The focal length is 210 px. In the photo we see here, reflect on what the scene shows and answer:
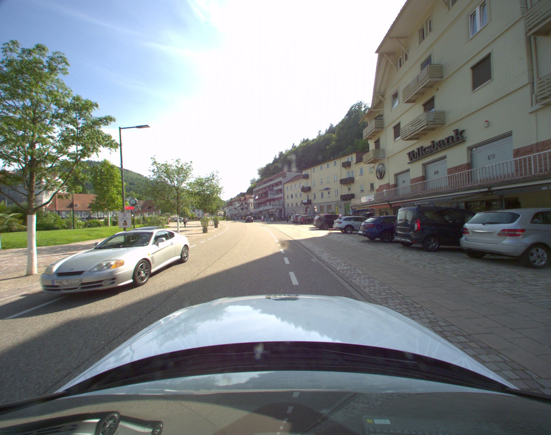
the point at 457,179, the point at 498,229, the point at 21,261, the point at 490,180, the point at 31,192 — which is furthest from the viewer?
the point at 457,179

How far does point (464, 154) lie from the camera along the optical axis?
13.6 meters

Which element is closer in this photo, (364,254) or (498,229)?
(498,229)

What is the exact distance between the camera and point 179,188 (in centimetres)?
1694

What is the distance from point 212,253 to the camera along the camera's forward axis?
368 inches

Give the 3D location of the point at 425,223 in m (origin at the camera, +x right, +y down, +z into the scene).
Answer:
(5.67, 0.26, 8.01)

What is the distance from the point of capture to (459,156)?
45.8 feet

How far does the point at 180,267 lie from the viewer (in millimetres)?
6621

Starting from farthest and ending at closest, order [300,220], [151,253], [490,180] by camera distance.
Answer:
[300,220] → [490,180] → [151,253]

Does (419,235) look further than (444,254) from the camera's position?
Yes

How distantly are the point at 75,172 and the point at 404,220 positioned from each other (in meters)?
12.9

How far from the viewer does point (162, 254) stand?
237 inches

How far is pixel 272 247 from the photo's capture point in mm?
10496

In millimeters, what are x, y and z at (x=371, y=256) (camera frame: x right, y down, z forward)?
(3327, 1446, 7462)

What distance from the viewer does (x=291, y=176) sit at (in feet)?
245

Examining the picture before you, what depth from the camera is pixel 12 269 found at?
23.6 ft

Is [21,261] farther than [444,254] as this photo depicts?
Yes

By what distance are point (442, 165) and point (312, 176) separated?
142 feet

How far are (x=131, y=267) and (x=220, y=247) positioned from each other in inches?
239

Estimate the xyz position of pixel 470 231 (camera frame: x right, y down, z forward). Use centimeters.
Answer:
(603, 48, 651)

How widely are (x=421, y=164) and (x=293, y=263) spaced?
16.8 metres

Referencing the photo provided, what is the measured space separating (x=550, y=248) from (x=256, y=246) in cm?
1011

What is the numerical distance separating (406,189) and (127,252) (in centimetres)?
1757
